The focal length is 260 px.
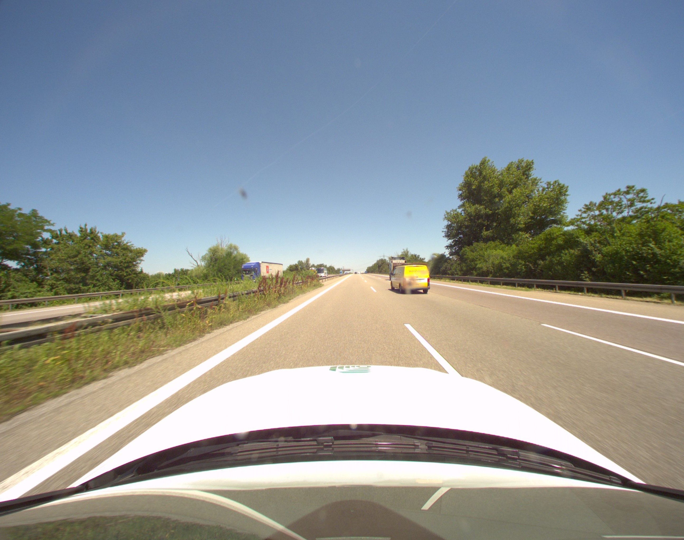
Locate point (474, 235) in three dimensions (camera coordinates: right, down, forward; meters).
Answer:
(20.69, -5.28, 41.56)

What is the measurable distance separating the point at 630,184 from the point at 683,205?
10.8 feet

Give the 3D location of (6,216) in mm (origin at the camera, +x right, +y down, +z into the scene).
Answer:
(-29482, -4462, 22206)

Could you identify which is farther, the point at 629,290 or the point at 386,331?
the point at 629,290

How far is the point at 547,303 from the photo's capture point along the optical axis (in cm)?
1119

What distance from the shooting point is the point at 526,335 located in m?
5.90

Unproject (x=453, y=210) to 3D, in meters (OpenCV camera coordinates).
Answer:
(18.77, -10.13, 45.10)

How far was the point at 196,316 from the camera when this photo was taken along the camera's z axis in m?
6.96

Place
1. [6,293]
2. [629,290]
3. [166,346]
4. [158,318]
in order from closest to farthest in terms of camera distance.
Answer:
[166,346] < [158,318] < [629,290] < [6,293]

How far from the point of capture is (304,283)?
21.1 meters

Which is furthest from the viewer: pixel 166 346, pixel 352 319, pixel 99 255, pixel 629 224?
pixel 99 255

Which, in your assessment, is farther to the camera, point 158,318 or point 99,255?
point 99,255

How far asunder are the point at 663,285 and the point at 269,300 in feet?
58.0

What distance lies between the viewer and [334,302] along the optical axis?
41.3ft

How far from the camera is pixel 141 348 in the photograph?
15.9ft

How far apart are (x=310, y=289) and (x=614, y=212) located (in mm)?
23227

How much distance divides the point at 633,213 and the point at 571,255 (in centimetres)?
465

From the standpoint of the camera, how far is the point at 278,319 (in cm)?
828

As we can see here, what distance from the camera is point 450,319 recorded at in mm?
7859

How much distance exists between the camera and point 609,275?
15510 mm

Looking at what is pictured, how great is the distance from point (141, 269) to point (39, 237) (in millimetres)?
11975

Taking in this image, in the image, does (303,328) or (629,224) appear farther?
(629,224)

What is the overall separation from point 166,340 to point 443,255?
47392 mm
